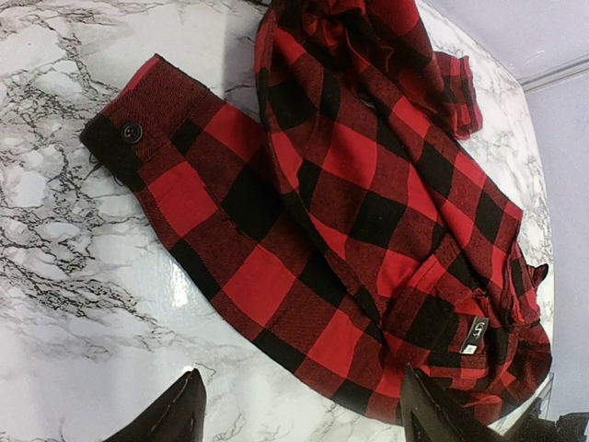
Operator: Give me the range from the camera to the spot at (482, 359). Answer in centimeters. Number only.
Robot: 23.2
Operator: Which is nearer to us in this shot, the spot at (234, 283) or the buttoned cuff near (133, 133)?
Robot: buttoned cuff near (133, 133)
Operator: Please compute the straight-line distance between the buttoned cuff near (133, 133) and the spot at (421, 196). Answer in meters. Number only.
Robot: 0.207
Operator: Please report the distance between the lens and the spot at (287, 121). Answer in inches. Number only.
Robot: 8.4
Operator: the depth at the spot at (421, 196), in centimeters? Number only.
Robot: 23.5
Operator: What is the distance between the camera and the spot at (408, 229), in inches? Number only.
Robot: 9.1
